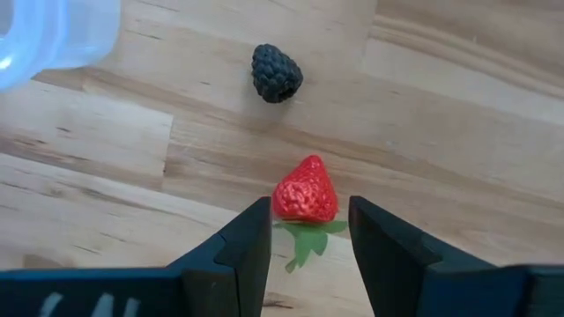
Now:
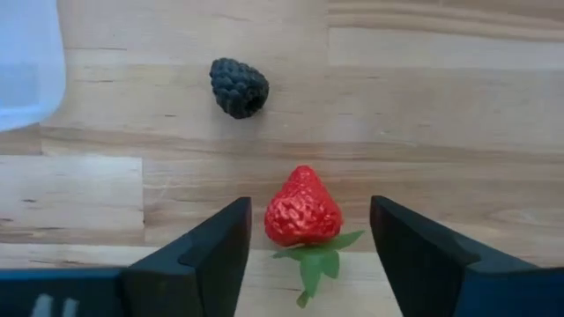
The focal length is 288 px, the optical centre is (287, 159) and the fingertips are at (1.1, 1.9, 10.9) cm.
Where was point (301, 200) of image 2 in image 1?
[308, 187]
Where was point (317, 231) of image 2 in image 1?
[316, 215]
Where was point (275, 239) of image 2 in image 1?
[279, 214]
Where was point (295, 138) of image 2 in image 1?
[313, 130]
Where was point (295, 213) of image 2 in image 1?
[302, 197]
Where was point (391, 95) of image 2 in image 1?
[406, 111]
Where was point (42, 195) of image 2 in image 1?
[77, 127]
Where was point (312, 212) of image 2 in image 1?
[316, 199]
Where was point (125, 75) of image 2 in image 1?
[174, 36]
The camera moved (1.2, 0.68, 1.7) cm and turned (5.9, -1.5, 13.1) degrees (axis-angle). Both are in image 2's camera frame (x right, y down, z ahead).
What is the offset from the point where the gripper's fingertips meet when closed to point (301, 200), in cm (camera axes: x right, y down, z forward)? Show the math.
In image 1: (308, 187)
Lens distortion: small
Without the rotation = (308, 187) rotated by (-5.9, 1.5, -13.1) degrees = (325, 211)
Disparity in x = 325 − 301 = 24 px
Pixels from centre = 325 − 287 = 38 px
Depth = (focal length × move right − pixels from centre × move ahead) ÷ disparity = (288 × 1.2 − 38 × 1.7) ÷ 24 = (345.6 − 64.6) ÷ 24 = 281 ÷ 24 = 11.7 cm
Right of the camera = (x − centre x) × depth ÷ focal length = (301 − 287) × 11.7 ÷ 288 = 0.6 cm
Down from the camera = (y − centre y) × depth ÷ focal length = (200 − 159) × 11.7 ÷ 288 = 1.7 cm
Offset = (right, down, depth) − fingertips = (0.6, 1.7, 11.7) − (1.1, 1.9, 10.9) = (-0.5, -0.2, 0.8) cm
Would the fingertips close on that exact spot? maybe
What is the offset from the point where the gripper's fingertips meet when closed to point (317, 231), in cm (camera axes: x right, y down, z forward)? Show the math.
In image 1: (316, 215)
Lens distortion: small
Without the rotation = (316, 215) rotated by (-5.9, 1.5, -13.1) degrees = (340, 237)
Disparity in x = 340 − 317 = 23 px
Pixels from centre = 340 − 287 = 53 px
Depth = (focal length × move right − pixels from centre × move ahead) ÷ disparity = (288 × 1.2 − 53 × 1.7) ÷ 23 = (345.6 − 90.1) ÷ 23 = 255.5 ÷ 23 = 11.1 cm
Right of the camera = (x − centre x) × depth ÷ focal length = (317 − 287) × 11.1 ÷ 288 = 1.2 cm
Down from the camera = (y − centre y) × depth ÷ focal length = (231 − 159) × 11.1 ÷ 288 = 2.8 cm
Offset = (right, down, depth) − fingertips = (1.2, 2.8, 11.1) − (1.1, 1.9, 10.9) = (0.1, 0.9, 0.2) cm
Would the fingertips close on that exact spot? yes
